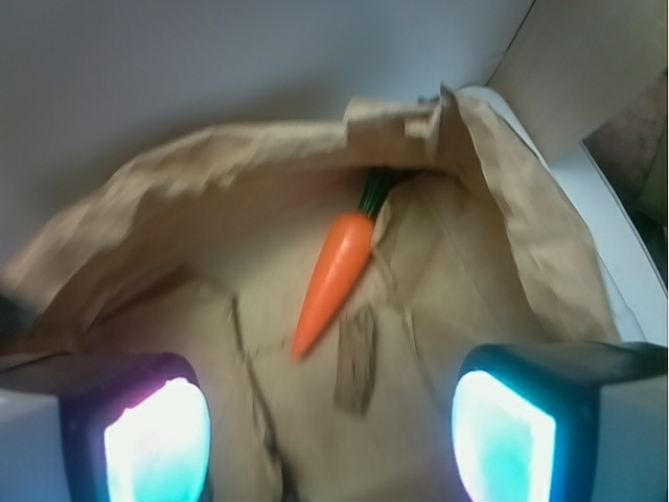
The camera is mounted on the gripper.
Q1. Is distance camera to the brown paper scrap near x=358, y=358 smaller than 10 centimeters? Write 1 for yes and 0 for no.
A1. 0

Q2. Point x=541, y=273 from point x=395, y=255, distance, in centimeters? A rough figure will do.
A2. 10 centimeters

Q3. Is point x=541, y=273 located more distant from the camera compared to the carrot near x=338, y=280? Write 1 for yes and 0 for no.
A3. 0

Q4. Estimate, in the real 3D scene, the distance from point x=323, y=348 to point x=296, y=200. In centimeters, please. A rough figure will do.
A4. 10 centimeters

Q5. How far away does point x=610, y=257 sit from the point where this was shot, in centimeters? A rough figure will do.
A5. 22 centimeters

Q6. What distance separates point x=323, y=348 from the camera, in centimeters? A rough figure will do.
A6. 22 centimeters

